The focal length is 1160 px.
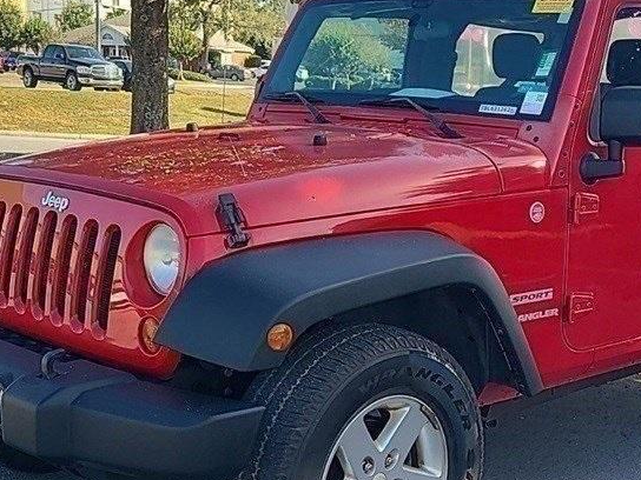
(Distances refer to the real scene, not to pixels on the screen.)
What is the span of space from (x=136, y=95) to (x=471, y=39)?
9848 mm

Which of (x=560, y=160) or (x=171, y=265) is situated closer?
(x=171, y=265)

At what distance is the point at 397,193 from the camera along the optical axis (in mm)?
3488

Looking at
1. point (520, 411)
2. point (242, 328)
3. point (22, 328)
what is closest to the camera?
point (242, 328)

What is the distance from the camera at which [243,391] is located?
324cm

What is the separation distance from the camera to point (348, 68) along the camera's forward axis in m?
4.76

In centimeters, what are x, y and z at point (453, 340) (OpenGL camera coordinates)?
(44, -33, -382)

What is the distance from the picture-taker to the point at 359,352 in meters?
3.24

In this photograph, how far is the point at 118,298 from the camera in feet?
10.7

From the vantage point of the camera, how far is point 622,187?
4.13 meters

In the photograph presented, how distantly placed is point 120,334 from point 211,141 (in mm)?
1121

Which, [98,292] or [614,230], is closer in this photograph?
[98,292]

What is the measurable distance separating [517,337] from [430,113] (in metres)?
0.98

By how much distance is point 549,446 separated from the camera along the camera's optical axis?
5108 mm

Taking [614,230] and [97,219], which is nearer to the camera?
[97,219]

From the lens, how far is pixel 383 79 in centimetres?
454

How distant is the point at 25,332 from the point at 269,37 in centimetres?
6369

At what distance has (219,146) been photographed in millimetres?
4022

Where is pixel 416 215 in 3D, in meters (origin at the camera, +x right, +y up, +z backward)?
(0.29, 0.07, -3.52)

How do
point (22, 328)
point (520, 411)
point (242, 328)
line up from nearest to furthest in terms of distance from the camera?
point (242, 328)
point (22, 328)
point (520, 411)

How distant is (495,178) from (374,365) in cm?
85

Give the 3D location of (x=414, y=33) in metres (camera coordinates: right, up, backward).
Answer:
(0.36, 0.80, -4.50)

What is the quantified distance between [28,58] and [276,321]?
47750 mm
